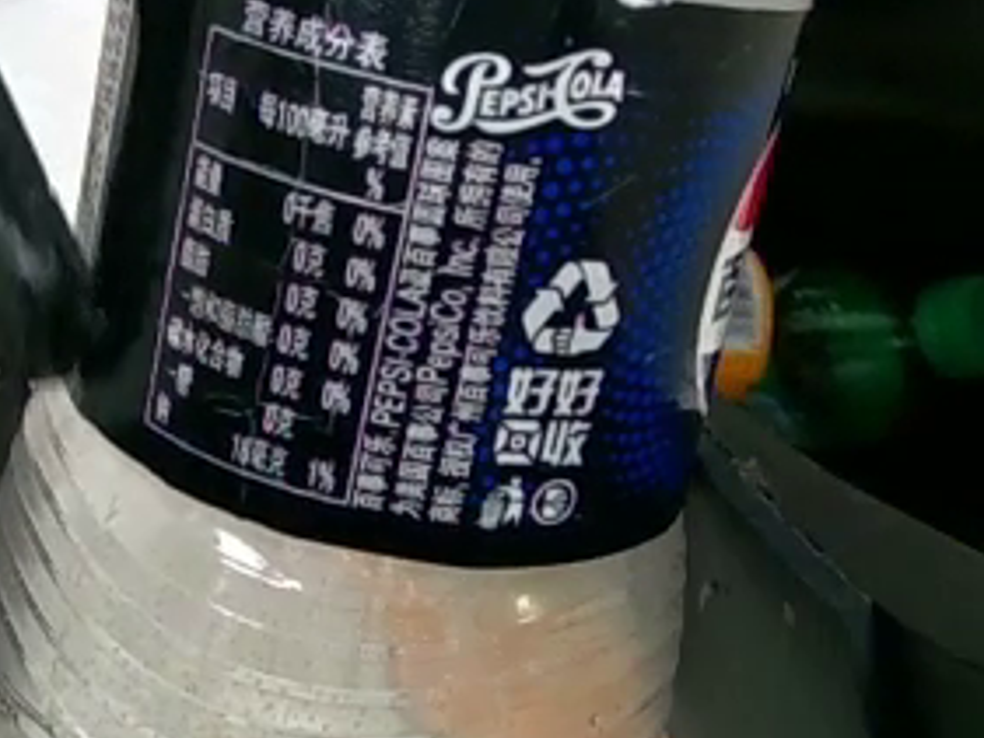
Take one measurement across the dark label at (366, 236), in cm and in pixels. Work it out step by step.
Real size ~ 4.7 cm
Opposite edges: (92, 178), (709, 309)
Size in pixels = sqrt((709 - 92)**2 + (309 - 178)**2) = 631 px
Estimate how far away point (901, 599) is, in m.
0.083
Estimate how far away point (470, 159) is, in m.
0.091
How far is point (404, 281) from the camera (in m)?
0.093
